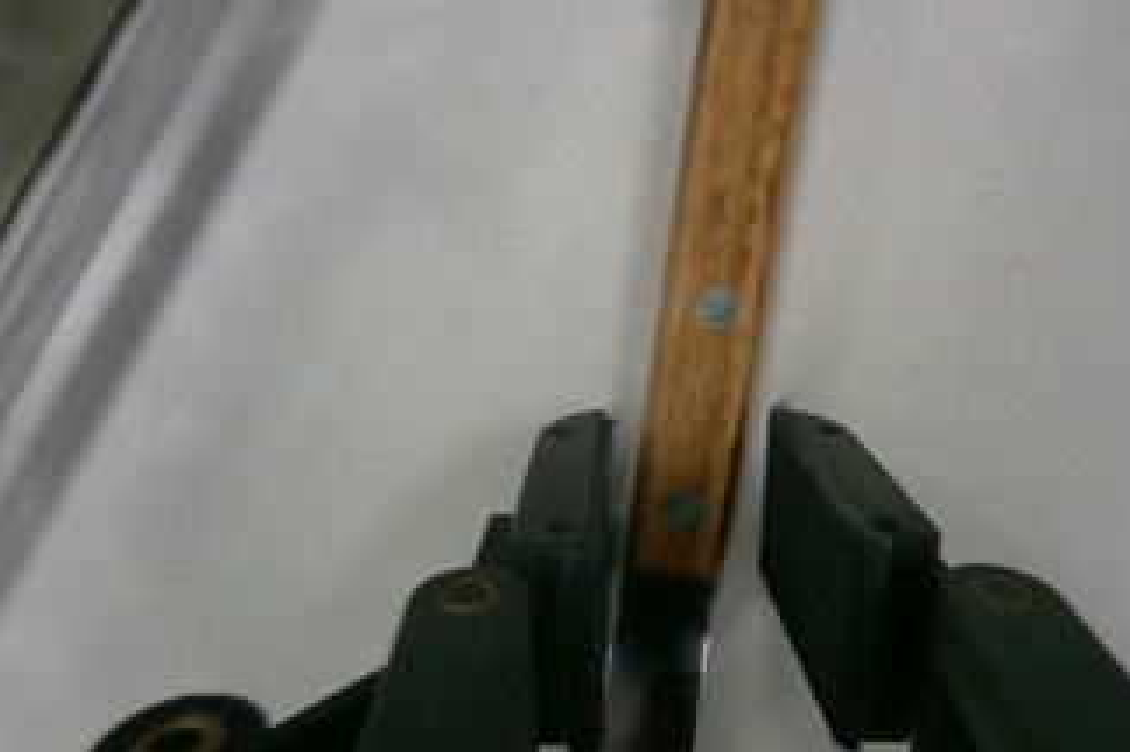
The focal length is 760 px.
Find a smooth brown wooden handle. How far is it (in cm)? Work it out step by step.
Position in the image: (757, 117)
Edge pixels: (667, 277), (761, 291)
Apparent size = sqrt((761 - 667)^2 + (291 - 277)^2) = 95 px
Physical size: about 1.3 cm
Depth = focal length * physical size / apparent size = 760 * 1.3 / 95 = 10.4 cm
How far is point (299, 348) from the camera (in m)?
0.113
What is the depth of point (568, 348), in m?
0.113
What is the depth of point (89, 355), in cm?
11.3
